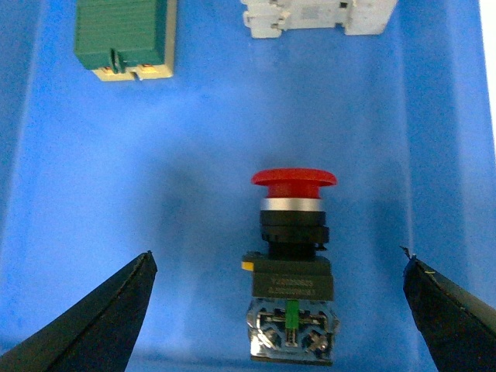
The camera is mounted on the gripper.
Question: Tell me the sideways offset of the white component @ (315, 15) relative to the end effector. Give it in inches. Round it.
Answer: Right 1 in.

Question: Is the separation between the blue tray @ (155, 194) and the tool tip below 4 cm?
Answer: No.

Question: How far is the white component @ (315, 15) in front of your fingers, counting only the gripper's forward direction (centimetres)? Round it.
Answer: 12 cm.

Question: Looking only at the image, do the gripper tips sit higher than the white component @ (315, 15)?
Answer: No.

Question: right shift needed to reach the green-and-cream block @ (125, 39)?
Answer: No.

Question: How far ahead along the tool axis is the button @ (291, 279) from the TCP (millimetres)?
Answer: 13 mm.

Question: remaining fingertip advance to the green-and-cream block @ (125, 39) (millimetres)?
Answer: 100 mm.

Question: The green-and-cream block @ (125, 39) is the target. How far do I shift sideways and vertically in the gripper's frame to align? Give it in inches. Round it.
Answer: Left 3 in, up 2 in.

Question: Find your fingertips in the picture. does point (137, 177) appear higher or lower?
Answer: Higher.

